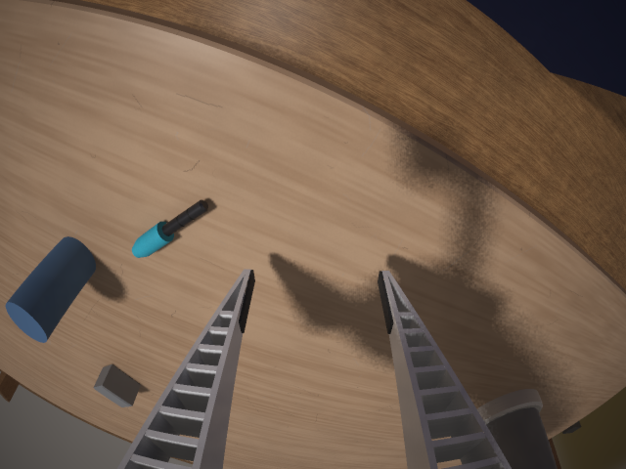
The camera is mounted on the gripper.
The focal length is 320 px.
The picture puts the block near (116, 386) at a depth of 10 inches.
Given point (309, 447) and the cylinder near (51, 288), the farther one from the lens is point (309, 447).
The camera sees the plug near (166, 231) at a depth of 6 inches.
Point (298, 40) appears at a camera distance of 31 inches.
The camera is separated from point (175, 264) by 7 inches.
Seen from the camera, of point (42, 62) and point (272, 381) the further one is point (272, 381).
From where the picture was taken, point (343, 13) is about 29 inches away.
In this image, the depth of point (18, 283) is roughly 8 inches.
